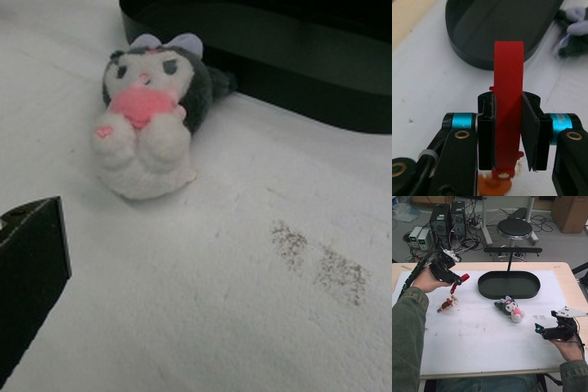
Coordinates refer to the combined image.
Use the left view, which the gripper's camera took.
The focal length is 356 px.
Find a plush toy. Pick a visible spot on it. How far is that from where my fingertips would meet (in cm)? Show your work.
Where the fingertips would meet: pixel (225, 216), depth: about 11.2 cm
Plush toy: pixel (149, 114), depth: about 16.6 cm
Ahead = object depth - fingertip depth = 16.6 - 11.2 = 5.4 cm
Right of the fingertips: about -3.1 cm
Down from the fingertips: about -4.4 cm
Total distance = sqrt(ahead^2 + right^2 + down^2) = sqrt(5.4^2 + (-3.1)^2 + (-4.4)^2) = 7.6 cm
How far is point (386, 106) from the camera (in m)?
0.21
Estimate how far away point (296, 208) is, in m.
0.19
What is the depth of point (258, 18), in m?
0.34
